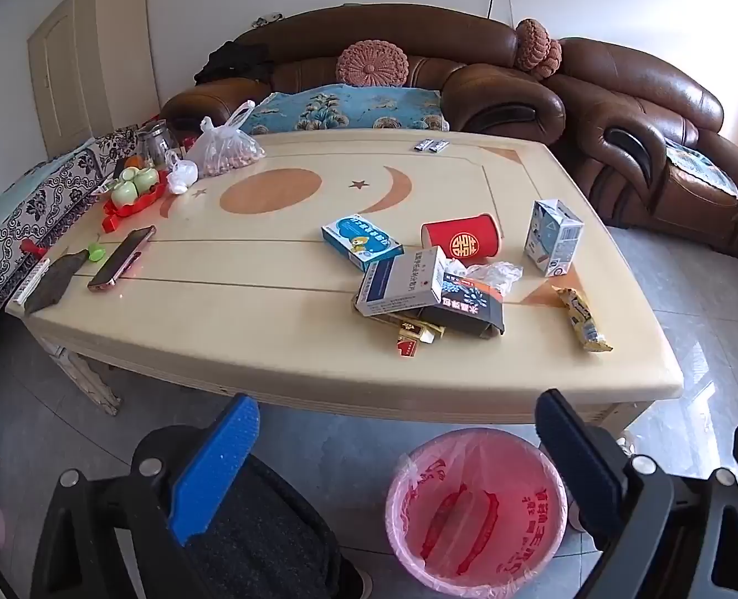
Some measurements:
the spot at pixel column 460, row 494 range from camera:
59.8 centimeters
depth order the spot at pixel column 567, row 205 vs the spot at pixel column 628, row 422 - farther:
The spot at pixel column 567, row 205
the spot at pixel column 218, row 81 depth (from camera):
139.4 centimeters
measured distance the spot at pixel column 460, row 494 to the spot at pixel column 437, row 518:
7.1 centimeters
